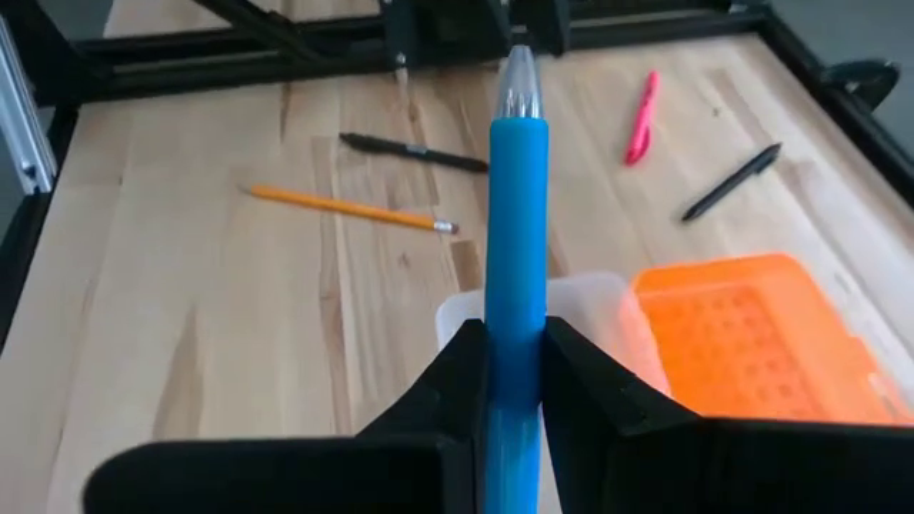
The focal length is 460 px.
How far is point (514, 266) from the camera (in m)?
0.096
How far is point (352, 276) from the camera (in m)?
0.349
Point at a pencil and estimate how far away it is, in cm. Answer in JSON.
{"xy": [272, 193], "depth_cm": 38.4}
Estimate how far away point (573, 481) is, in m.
0.074
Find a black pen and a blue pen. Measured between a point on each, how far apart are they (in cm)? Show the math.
Black pen: pixel (766, 157), depth ≈ 42.2 cm
Blue pen: pixel (519, 134), depth ≈ 9.5 cm
Offset in the image plane ≈ 27.4 cm
Depth offset = 42.2 - 9.5 = 32.7 cm
Total distance = √(offset in the image plane² + depth offset²) = √(27.4² + 32.7²) = 42.7 cm
